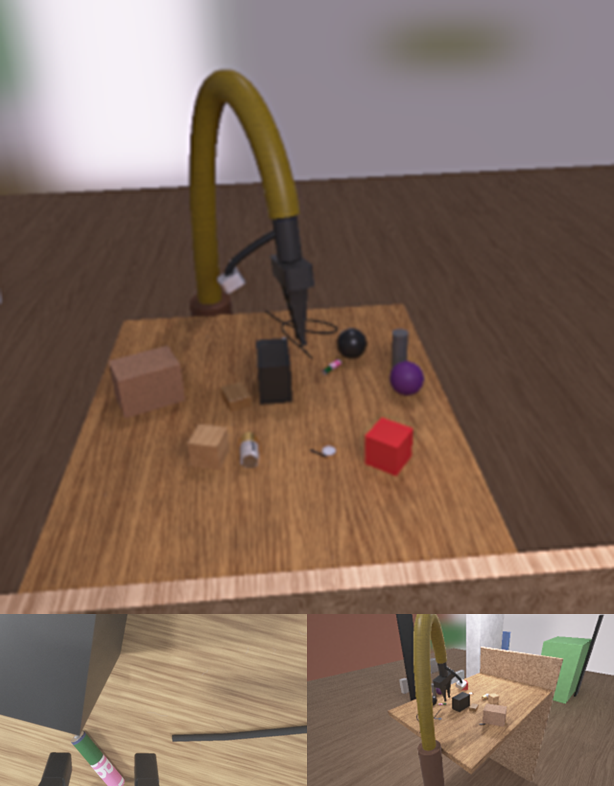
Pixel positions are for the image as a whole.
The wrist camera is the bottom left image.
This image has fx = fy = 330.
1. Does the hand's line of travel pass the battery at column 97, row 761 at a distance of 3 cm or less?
No.
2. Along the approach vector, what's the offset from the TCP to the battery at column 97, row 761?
About 51 mm.
